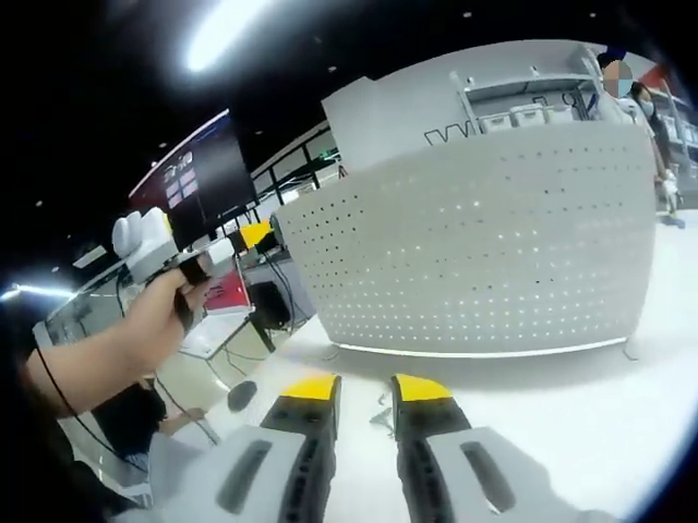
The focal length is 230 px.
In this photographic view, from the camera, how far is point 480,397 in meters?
0.293

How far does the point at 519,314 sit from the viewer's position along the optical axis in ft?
0.992

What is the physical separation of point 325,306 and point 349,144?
2.764 m

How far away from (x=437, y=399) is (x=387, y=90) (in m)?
3.118

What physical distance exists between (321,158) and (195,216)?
359.9cm

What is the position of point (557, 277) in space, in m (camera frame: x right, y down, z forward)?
(0.284, 0.014, 0.249)

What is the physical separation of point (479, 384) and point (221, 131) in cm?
90.7

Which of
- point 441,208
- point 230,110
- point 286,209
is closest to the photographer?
point 441,208

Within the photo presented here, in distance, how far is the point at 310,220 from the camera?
0.433 m

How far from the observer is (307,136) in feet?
11.766

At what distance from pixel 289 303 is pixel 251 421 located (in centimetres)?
239.0

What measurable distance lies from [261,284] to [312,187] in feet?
7.433

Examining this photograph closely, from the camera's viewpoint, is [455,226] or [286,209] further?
[286,209]

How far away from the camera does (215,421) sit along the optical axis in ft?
1.255

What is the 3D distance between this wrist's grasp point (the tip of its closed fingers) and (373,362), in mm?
379

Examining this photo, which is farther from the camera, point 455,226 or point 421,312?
point 421,312

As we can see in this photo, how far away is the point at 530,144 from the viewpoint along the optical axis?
7.94 inches

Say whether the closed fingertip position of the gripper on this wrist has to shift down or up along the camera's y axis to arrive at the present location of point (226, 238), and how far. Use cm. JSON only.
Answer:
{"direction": "up", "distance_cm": 8.8}

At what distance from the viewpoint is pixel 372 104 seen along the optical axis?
7.748 ft

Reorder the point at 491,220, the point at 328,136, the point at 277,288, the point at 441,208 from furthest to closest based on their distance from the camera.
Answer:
the point at 328,136 > the point at 277,288 > the point at 441,208 > the point at 491,220

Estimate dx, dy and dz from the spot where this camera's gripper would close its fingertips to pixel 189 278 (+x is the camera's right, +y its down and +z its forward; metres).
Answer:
(-0.191, -0.044, 0.061)

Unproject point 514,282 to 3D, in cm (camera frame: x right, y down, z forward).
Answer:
(22.4, 2.2, 29.0)

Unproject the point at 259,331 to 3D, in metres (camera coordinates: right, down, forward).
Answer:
(-0.441, 0.271, 0.880)

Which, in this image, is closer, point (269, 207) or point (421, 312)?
point (421, 312)

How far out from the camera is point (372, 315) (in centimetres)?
46.1

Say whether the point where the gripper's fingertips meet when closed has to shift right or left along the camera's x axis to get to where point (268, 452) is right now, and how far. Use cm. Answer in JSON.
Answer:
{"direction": "left", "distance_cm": 3.6}

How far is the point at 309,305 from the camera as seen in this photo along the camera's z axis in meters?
2.592
